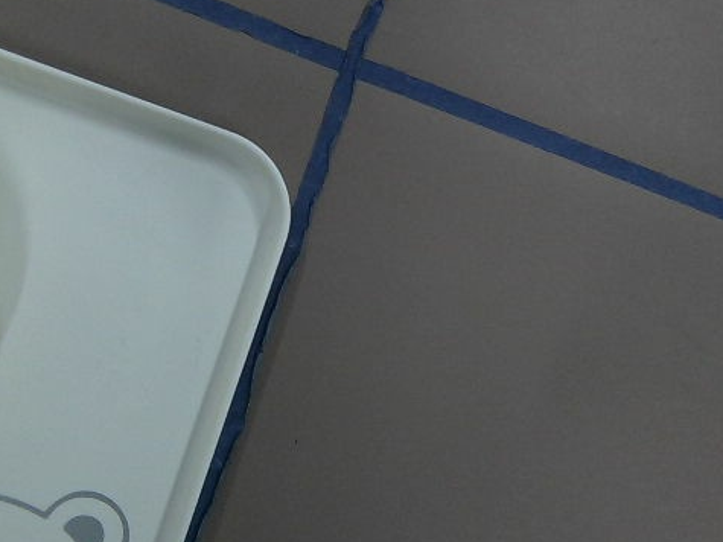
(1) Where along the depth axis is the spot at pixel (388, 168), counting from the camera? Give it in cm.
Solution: Maybe 31.4 cm.
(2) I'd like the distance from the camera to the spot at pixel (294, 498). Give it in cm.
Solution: The spot at pixel (294, 498) sits about 30.3 cm away.
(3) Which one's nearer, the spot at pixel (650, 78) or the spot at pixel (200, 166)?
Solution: Going with the spot at pixel (200, 166).
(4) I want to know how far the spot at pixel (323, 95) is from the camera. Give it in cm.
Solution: Maybe 30.8 cm.
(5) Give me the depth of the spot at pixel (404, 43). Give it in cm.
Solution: 31.6 cm or so.
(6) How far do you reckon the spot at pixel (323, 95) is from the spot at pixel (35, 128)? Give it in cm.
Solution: It's about 11.9 cm.
